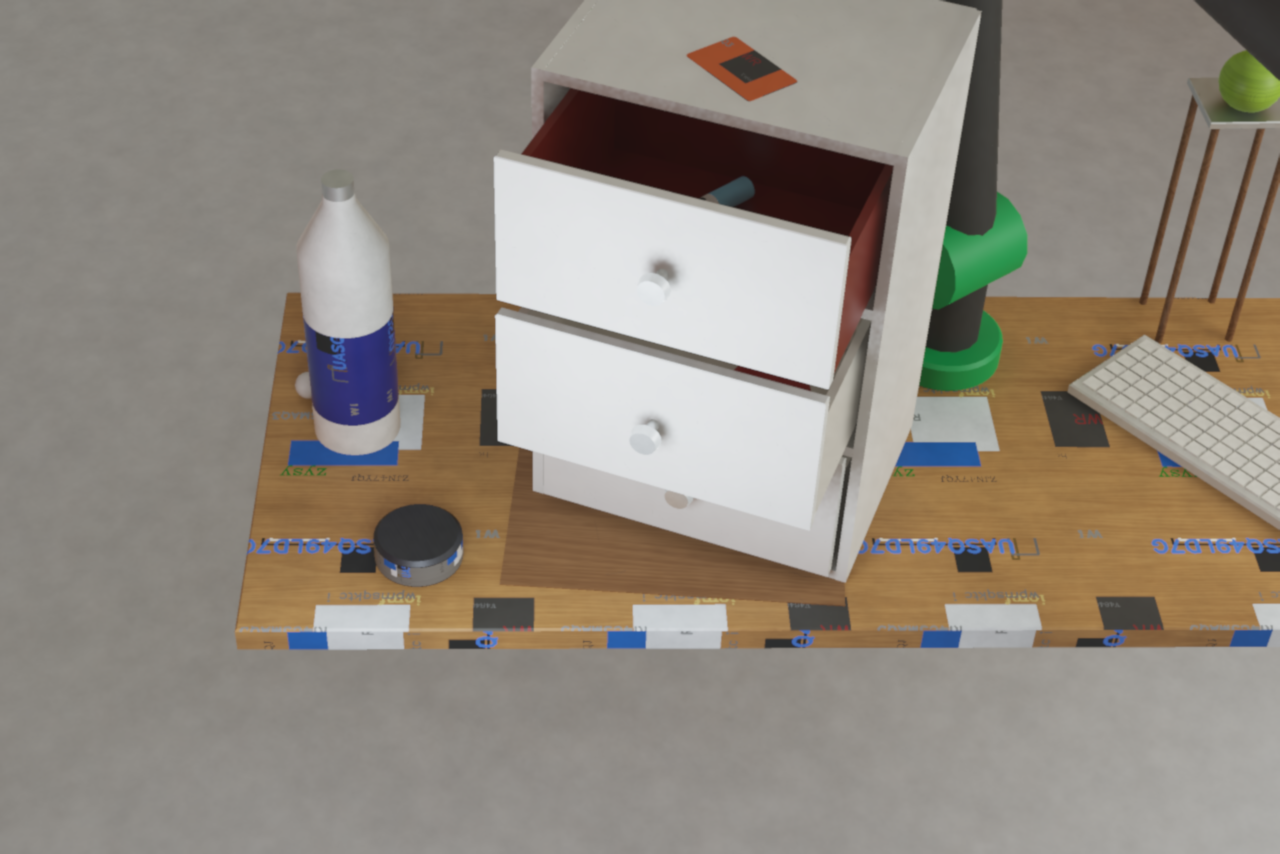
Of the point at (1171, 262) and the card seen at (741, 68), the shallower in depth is the card seen at (741, 68).
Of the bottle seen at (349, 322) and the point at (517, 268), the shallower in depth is the point at (517, 268).
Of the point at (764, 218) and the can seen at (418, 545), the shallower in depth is the point at (764, 218).
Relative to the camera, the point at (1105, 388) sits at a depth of 2.1 m.
